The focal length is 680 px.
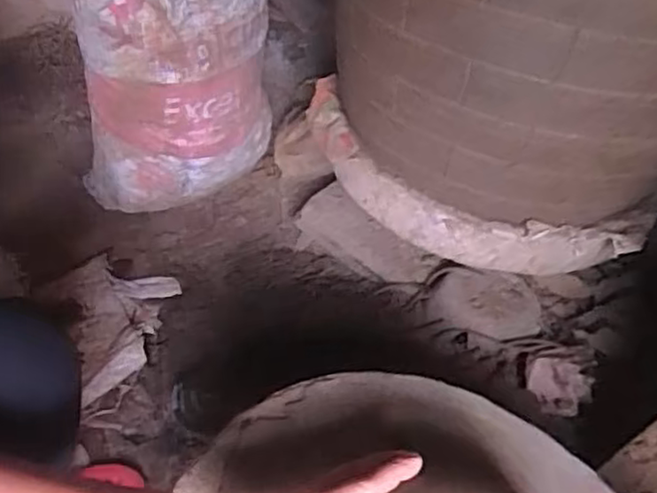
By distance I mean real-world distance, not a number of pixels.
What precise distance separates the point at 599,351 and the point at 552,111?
316 millimetres

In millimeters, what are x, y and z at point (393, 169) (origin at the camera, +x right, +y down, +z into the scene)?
(66, -86, 775)

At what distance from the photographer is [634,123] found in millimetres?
636

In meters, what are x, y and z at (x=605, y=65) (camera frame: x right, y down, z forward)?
(0.211, -0.145, 0.586)

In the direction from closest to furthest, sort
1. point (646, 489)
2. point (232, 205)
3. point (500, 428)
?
point (500, 428) < point (646, 489) < point (232, 205)

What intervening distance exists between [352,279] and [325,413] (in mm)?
413

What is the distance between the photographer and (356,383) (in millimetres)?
564

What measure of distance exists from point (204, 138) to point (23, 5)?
2.173ft

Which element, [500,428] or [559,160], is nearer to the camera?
[500,428]

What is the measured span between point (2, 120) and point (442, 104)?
0.895m

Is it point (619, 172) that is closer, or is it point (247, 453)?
point (247, 453)

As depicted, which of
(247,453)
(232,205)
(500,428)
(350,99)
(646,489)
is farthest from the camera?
(232,205)

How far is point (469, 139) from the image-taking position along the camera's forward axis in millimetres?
683

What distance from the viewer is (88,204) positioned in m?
1.048

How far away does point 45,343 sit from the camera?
434 mm

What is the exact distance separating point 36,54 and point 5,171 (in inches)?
10.88

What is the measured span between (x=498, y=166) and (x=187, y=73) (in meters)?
0.428

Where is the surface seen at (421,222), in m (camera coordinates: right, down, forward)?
(0.096, -0.028, 0.786)

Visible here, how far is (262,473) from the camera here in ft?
1.663

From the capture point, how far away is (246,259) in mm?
1015

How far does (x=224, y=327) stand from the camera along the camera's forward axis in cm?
90.7

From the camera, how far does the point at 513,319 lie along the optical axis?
2.722 ft
